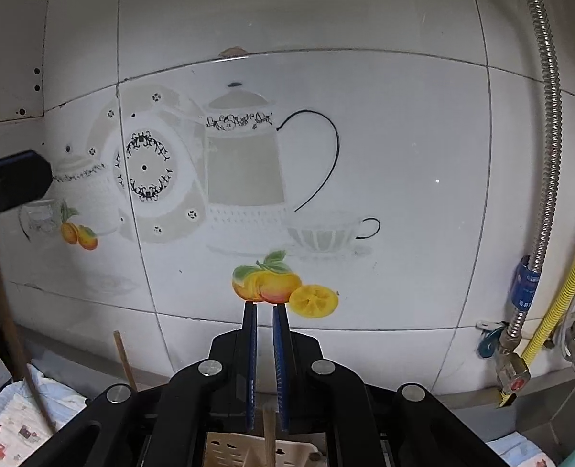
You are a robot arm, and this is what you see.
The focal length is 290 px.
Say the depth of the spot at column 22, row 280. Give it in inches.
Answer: Roughly 13 in
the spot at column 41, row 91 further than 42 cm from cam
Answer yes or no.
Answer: No
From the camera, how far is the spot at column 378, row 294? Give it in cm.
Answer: Roughly 26 cm
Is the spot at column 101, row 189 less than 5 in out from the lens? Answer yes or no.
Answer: No
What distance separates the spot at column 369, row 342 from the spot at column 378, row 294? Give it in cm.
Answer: Roughly 6 cm
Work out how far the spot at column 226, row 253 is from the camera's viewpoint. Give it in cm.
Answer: Roughly 26 cm
